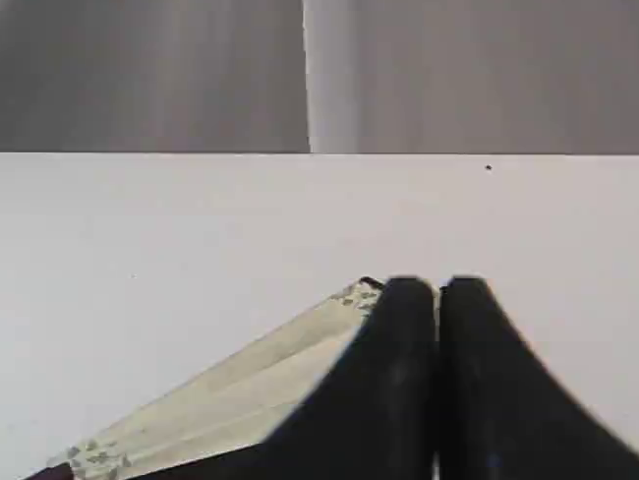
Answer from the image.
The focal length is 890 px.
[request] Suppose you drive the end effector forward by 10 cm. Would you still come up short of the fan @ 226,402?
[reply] yes
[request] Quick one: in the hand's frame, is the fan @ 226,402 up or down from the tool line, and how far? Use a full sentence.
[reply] The vertical component of the fan @ 226,402's offset from the gripper axis, in the wrist image, is 19.9 cm down.
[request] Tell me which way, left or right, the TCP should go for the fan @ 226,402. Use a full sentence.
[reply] To grasp the fan @ 226,402, the jaws have to slide left.
